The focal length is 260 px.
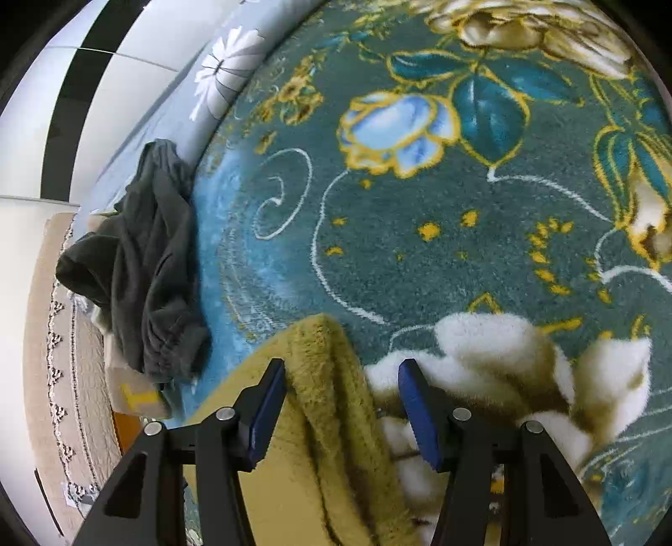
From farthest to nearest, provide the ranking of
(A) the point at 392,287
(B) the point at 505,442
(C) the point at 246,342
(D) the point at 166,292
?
(D) the point at 166,292
(C) the point at 246,342
(A) the point at 392,287
(B) the point at 505,442

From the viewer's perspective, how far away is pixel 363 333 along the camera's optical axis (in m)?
0.132

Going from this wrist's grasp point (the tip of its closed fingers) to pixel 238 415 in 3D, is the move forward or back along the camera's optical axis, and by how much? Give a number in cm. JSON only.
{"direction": "back", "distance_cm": 5.3}

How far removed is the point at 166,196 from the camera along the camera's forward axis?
28.7cm

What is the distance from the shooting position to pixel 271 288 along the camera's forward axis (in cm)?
18.4

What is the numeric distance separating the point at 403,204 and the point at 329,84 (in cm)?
14.3

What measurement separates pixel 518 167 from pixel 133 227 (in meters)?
0.425

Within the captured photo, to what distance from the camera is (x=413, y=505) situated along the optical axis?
101mm

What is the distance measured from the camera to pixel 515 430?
0.065m

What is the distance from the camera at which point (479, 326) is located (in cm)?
9.5

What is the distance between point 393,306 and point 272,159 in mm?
169

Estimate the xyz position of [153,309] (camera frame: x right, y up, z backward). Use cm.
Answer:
(-19.4, -1.4, -21.7)

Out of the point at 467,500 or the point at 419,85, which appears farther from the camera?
the point at 419,85

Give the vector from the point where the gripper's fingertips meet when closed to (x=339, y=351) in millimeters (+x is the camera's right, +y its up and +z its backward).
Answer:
(-2, 8, -2)

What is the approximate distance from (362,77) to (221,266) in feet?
0.710

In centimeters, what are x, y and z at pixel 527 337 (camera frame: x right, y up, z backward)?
(7.3, -1.6, -8.1)

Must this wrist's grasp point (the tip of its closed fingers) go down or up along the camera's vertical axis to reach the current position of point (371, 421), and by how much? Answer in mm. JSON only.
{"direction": "down", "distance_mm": 27}

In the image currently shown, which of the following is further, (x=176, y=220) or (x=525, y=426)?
(x=176, y=220)

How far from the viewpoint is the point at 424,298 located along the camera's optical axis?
0.112m

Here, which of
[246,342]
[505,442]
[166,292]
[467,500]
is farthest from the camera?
[166,292]

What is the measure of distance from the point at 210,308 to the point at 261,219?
120 millimetres

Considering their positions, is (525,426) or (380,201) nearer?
(525,426)

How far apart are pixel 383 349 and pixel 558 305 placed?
8.3 centimetres

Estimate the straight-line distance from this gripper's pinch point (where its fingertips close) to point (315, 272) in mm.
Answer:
60

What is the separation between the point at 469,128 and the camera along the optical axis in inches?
3.80

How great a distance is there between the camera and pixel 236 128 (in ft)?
0.862

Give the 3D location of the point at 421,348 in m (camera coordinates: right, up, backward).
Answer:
(0.036, -0.024, -0.111)
